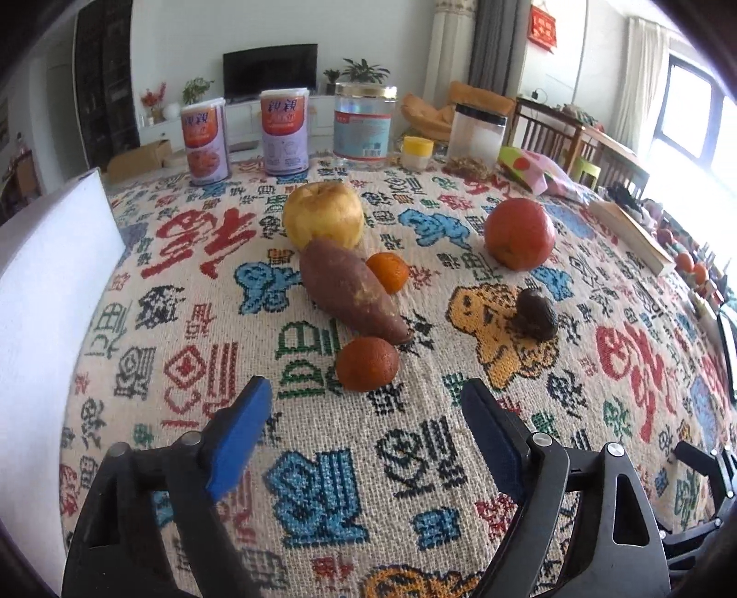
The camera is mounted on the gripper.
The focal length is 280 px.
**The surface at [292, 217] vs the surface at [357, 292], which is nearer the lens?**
The surface at [357, 292]

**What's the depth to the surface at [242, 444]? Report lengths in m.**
0.077 metres

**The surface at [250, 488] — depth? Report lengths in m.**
0.105 metres

